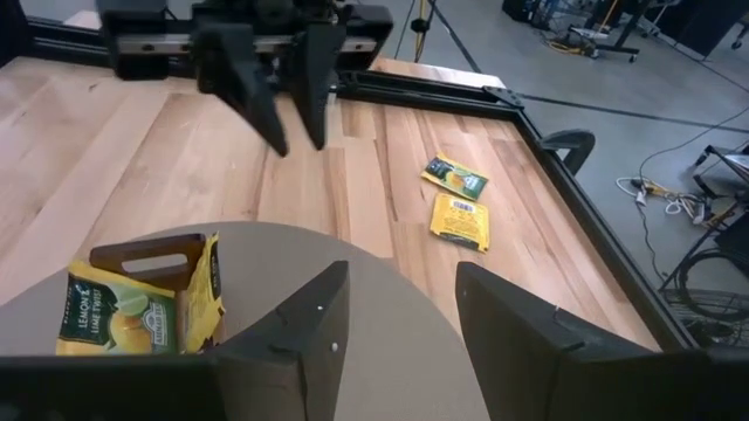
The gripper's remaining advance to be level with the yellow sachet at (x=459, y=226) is 29 cm.
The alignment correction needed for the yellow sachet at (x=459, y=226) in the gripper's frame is 9 cm right and 11 cm down.
